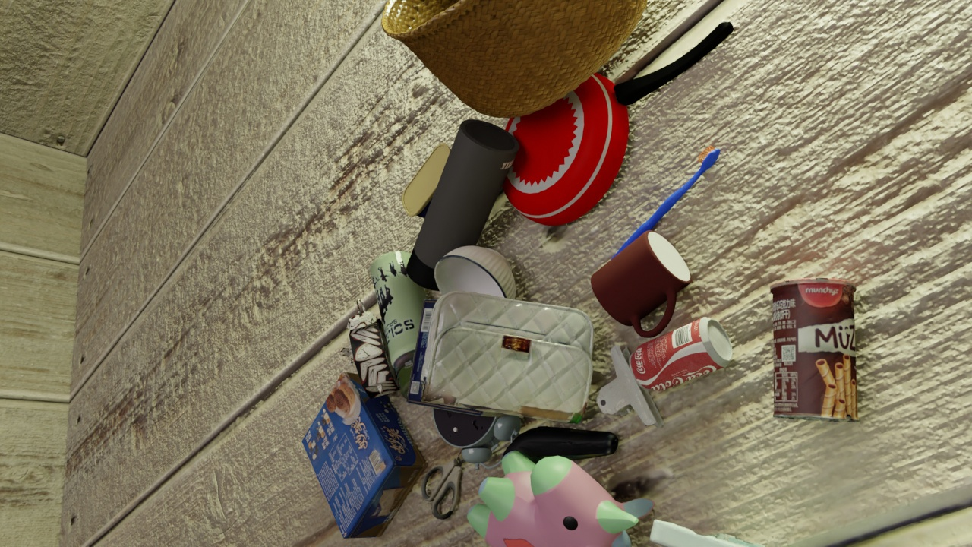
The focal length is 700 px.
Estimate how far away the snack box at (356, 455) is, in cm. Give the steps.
Edges: (331, 389), (390, 521)
Actual size across the line of sight ≈ 22.5 cm
Size in pixels = √((390 - 331)² + (521 - 389)²) = 145 px
Distance = focal length · actual size / size in pixels = 700 · 22.5 / 145 = 108.6 cm
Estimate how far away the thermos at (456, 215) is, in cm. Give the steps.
Edges: (494, 124), (427, 288)
Actual size across the line of sight ≈ 24.6 cm
Size in pixels = √((494 - 427)² + (288 - 124)²) = 177 px
Distance = focal length · actual size / size in pixels = 700 · 24.6 / 177 = 97.3 cm
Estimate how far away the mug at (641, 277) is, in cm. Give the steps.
Edges: (611, 316), (682, 256)
Actual size across the line of sight ≈ 10.1 cm
Size in pixels = √((682 - 611)² + (316 - 256)²) = 93 px
Distance = focal length · actual size / size in pixels = 700 · 10.1 / 93 = 76.0 cm
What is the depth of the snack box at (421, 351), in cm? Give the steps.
Edges: (427, 299), (493, 416)
Actual size across the line of sight ≈ 17.6 cm
Size in pixels = √((493 - 427)² + (416 - 299)²) = 134 px
Distance = focal length · actual size / size in pixels = 700 · 17.6 / 134 = 91.9 cm
